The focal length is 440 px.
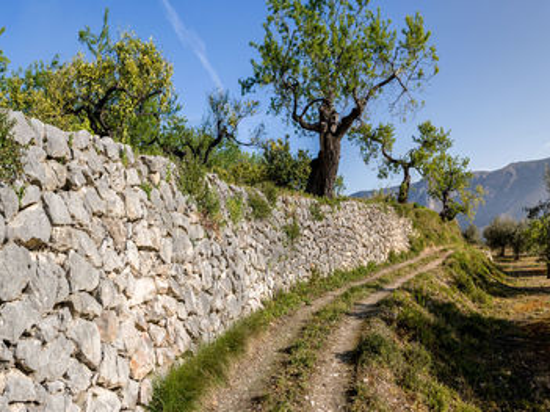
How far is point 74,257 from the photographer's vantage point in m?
7.73

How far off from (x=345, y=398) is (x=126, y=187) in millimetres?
6495

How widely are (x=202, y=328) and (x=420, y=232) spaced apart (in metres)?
32.1

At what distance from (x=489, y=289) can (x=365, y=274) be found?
11444 mm

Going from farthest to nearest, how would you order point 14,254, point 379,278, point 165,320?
point 379,278 > point 165,320 > point 14,254

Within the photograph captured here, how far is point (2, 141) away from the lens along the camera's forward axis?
686 centimetres

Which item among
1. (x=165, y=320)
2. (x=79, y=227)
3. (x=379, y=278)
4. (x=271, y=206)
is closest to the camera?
(x=79, y=227)

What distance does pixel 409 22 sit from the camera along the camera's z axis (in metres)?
25.6

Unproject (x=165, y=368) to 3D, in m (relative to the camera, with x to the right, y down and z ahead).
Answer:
(-2.20, 3.35, 9.39)

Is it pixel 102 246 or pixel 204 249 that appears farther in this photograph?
pixel 204 249

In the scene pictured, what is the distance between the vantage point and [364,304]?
1690 centimetres

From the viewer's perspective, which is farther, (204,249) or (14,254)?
(204,249)

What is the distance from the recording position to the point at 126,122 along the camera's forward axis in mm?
27251

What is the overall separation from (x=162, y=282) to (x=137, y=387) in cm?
228

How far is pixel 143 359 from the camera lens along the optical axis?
885 cm

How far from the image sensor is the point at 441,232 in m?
44.0

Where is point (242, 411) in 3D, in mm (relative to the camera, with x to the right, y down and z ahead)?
(-606, 4034, 8769)

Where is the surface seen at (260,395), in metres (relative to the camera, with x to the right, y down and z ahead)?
(-0.26, 3.99, 9.34)

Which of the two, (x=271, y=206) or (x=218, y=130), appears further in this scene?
(x=218, y=130)

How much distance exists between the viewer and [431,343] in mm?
14329

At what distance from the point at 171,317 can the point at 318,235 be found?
462 inches

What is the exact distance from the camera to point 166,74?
83.4ft

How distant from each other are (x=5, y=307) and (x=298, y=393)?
5.72 m
